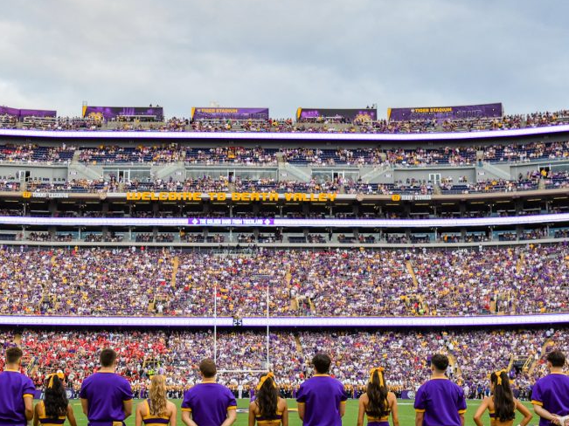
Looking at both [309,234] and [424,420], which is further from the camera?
[309,234]

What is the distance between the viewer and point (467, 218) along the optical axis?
6882 centimetres

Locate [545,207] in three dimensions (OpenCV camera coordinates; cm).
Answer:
(2055, -46, 6955)

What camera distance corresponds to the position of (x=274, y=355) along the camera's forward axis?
2255 inches

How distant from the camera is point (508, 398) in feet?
34.7

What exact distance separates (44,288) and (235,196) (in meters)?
16.8

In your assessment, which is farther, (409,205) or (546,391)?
(409,205)

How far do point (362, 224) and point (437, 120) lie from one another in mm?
15612

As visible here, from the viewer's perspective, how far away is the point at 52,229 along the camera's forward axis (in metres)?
68.2

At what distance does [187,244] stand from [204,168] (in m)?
8.98

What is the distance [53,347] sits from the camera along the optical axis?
56.2 metres

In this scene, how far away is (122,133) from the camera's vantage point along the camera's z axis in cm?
7402

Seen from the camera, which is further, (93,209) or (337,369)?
(93,209)

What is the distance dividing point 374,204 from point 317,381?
2374 inches

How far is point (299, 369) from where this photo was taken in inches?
2158

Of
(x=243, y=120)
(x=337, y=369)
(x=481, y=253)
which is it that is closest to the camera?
(x=337, y=369)

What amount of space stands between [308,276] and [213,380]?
53.2m

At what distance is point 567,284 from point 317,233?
1918cm

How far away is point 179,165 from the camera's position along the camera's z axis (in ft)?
240

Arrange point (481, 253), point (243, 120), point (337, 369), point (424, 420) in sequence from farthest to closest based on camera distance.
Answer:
point (243, 120)
point (481, 253)
point (337, 369)
point (424, 420)

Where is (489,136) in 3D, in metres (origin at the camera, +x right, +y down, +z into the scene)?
(17.41, -6.54, 74.90)

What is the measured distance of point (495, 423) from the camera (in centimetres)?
1083

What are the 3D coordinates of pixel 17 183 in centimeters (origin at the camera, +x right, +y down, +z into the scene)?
(-2165, -237, 6855)
